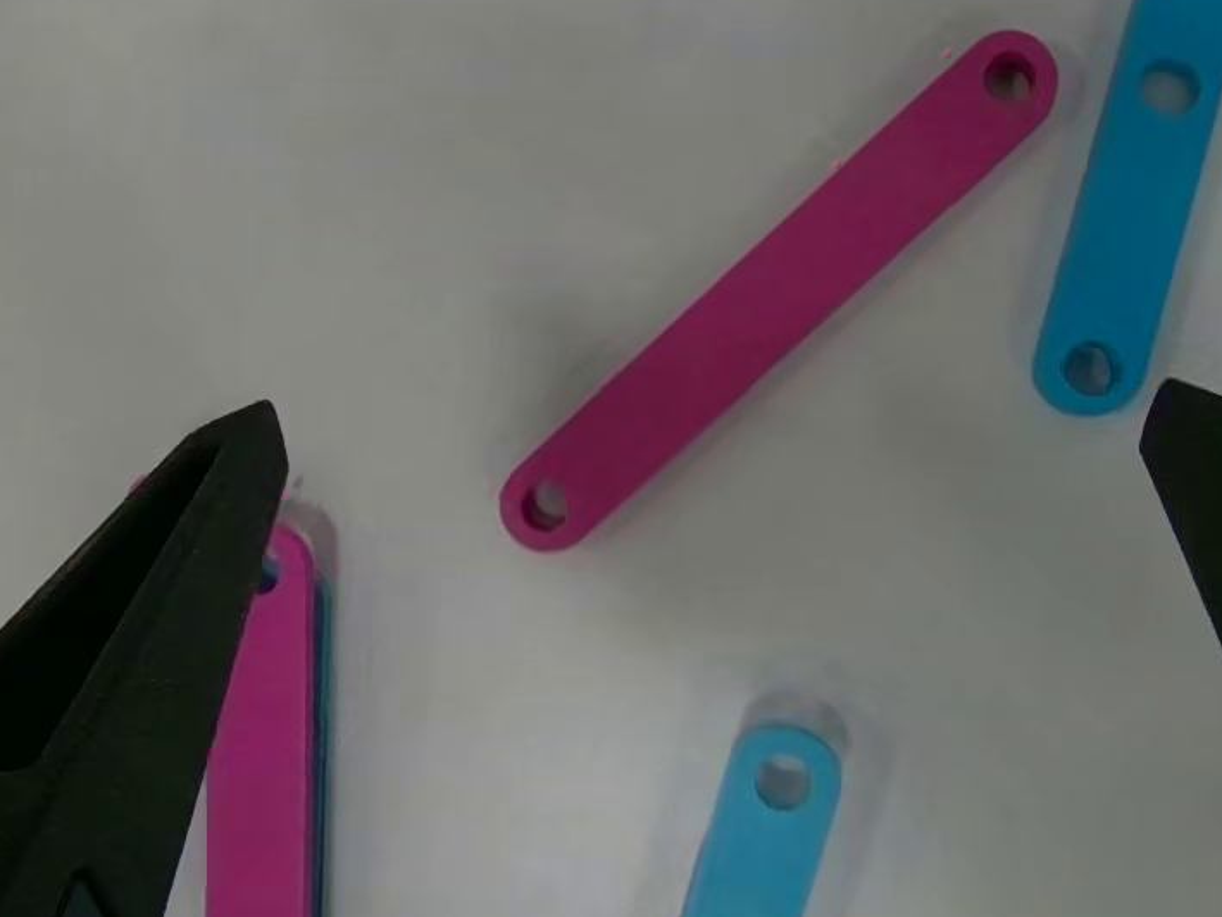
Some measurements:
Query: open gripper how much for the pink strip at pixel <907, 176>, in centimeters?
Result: 1.8 centimeters
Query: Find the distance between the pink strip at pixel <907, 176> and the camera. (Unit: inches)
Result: 7.9 inches
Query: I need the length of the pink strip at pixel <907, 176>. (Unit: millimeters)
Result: 128 millimeters
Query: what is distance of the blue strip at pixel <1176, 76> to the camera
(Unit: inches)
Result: 7.8 inches
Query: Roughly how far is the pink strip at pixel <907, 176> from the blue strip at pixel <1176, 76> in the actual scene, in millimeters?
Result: 50 millimeters
